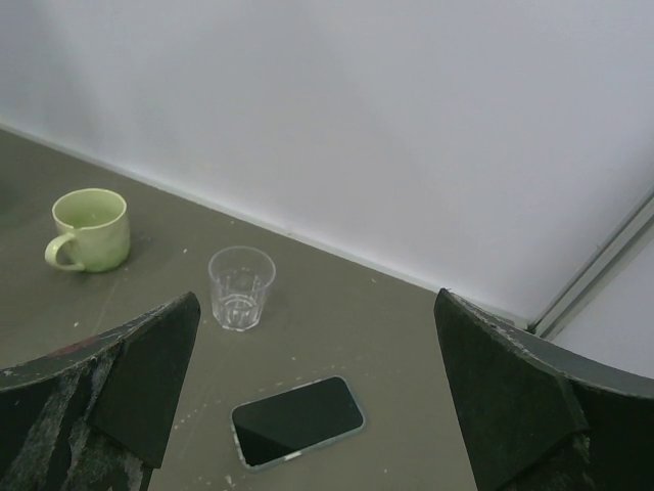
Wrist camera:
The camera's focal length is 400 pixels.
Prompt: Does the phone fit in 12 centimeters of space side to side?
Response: Yes

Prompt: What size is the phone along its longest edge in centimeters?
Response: 14.8 centimeters

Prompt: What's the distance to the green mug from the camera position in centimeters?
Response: 56.8 centimeters

